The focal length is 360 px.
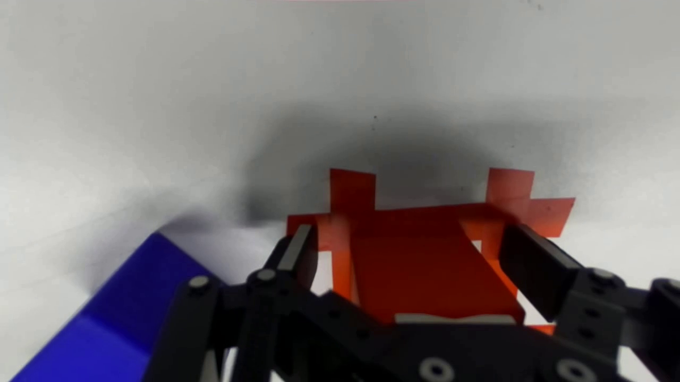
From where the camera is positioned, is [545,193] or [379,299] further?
[545,193]

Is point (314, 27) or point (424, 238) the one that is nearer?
point (314, 27)

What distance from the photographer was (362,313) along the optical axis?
0.301 ft

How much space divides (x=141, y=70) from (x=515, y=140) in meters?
0.139

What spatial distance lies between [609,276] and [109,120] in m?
0.176

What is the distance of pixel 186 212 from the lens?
147 millimetres

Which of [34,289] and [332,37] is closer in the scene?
[332,37]

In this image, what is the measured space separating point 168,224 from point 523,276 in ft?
0.470

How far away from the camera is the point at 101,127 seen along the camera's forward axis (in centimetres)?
13.4

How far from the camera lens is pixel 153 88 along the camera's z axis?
12.9 centimetres

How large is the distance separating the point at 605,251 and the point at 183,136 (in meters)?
0.183

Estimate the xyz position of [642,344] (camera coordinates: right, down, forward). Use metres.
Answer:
(0.088, 0.044, 0.105)

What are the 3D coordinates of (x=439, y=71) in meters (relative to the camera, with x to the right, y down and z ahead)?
(0.037, -0.042, 0.130)

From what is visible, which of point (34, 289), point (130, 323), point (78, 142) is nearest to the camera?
point (130, 323)

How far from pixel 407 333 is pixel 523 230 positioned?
3.38 inches

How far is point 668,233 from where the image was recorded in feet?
0.516

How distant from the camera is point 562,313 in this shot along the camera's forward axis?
90mm

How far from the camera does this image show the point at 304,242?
0.441 ft

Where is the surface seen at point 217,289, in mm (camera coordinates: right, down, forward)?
(-34, 29, 105)

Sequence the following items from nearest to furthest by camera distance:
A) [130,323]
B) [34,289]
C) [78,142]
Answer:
1. [130,323]
2. [78,142]
3. [34,289]

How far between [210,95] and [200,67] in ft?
0.033

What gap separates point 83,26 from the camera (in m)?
0.121

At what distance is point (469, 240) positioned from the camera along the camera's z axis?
0.149 metres
